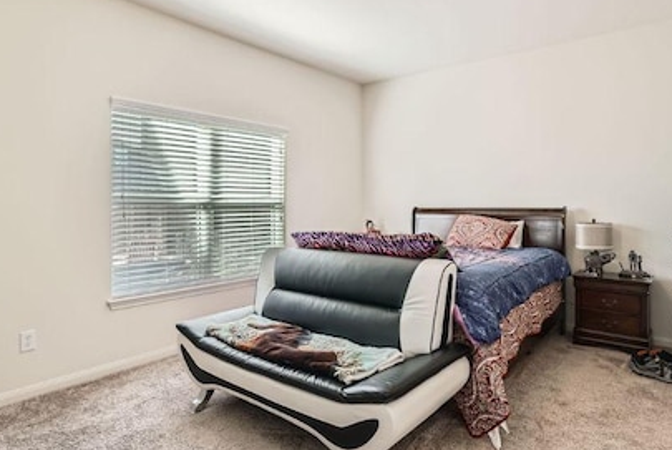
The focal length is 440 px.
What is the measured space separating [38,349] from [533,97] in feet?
14.7

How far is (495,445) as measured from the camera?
2190 mm

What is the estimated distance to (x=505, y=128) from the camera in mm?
4436

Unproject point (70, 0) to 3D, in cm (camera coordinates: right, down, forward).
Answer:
(-173, -146, 275)

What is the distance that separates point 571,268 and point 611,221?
1.72 feet

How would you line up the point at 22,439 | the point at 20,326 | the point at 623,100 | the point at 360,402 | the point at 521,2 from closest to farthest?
the point at 360,402
the point at 22,439
the point at 20,326
the point at 521,2
the point at 623,100

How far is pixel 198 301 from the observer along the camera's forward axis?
11.9ft

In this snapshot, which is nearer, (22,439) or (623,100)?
(22,439)

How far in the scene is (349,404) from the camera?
177 cm

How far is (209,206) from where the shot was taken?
145 inches

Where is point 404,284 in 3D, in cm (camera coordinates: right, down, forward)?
(34, 29, 226)

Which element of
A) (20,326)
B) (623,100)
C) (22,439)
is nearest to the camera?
(22,439)

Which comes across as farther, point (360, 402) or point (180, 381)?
point (180, 381)

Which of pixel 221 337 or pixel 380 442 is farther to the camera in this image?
pixel 221 337

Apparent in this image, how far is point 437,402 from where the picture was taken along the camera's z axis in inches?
81.9

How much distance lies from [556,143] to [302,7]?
2634 millimetres

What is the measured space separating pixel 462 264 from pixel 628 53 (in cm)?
244

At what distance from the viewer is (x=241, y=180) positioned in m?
3.93

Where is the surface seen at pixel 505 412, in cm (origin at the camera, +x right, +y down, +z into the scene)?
(82, 91, 226)

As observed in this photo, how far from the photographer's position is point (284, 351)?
2.11 meters

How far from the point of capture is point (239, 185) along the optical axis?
3.92 meters

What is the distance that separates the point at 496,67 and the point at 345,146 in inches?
71.1

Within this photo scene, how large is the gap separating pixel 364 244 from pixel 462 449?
1114 mm
